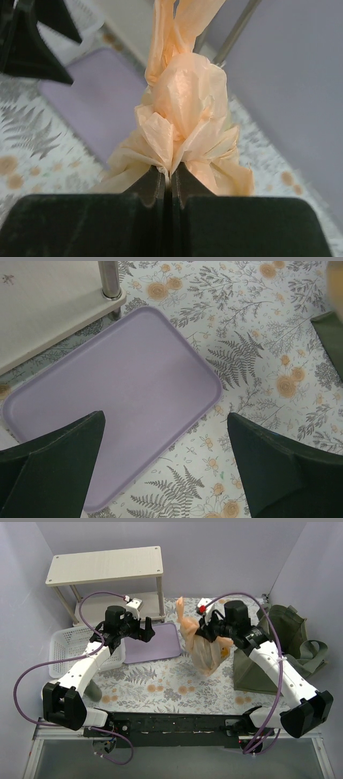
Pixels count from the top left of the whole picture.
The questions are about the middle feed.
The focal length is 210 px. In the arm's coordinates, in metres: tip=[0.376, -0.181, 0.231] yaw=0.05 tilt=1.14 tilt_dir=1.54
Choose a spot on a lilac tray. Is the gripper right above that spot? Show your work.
Lilac tray: pixel (118, 395)
Where the gripper would land: (142, 433)
Offset right in the picture: about -0.043 m
Offset up in the picture: about 0.061 m
Picture right, in the arm's axes = (cos(yaw), sin(yaw)) = (cos(0.05), sin(0.05)) = (0.999, 0.050)
Picture up, in the arm's axes = (-sin(yaw), cos(yaw)) = (-0.050, 0.999)
Move = offset right * picture right + offset up * picture up = -0.043 * (0.999, 0.050) + 0.061 * (-0.050, 0.999) = (-0.046, 0.059) m
New position = tip + move = (0.376, -0.181) + (-0.046, 0.059) = (0.330, -0.122) m
Distance to move = sqrt((-0.046)^2 + 0.059^2) = 0.075 m
Lined up (within 0.02 m)? 0.075 >= 0.02, so no
